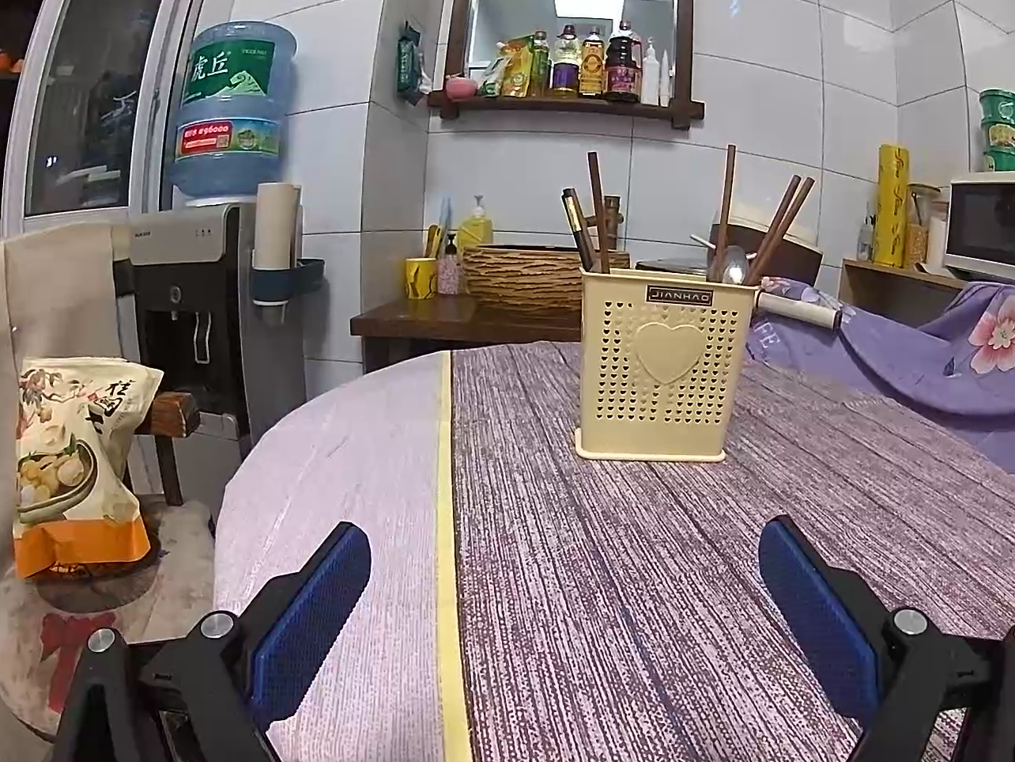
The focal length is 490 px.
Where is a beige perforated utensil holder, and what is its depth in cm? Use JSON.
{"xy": [661, 338], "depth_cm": 37.7}
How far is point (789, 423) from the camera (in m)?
0.50
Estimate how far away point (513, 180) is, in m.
1.30
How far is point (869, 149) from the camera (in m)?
1.20
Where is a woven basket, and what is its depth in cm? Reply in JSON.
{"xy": [503, 277], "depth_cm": 96.8}
